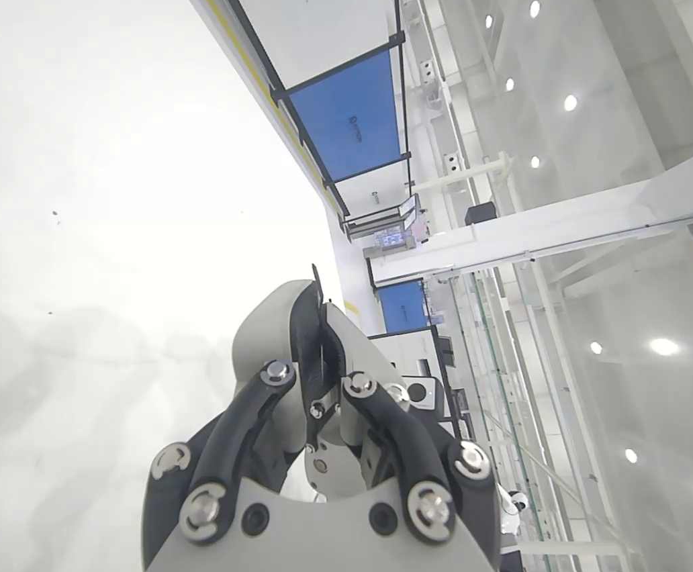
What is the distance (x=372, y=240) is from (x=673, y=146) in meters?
2.987

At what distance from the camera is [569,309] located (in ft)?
13.854

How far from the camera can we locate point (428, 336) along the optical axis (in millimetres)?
1135

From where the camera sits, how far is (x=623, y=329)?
3728mm

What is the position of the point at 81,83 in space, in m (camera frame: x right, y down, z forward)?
(-0.151, -0.115, 0.159)

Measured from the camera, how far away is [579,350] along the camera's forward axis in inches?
161.58

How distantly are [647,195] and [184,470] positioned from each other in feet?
14.146

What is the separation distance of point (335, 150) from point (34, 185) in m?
2.511

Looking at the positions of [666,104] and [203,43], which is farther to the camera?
[666,104]

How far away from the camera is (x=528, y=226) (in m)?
3.350

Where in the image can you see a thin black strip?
[315, 274]

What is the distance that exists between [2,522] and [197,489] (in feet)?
0.352

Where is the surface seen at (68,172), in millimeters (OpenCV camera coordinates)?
(-144, -59, 142)

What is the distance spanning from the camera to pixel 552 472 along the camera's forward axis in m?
4.176

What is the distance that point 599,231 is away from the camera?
318.1cm

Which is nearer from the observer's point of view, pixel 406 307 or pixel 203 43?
pixel 203 43

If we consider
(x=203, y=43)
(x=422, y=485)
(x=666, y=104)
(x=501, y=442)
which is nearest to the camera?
(x=422, y=485)

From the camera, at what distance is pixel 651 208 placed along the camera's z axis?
3156 millimetres
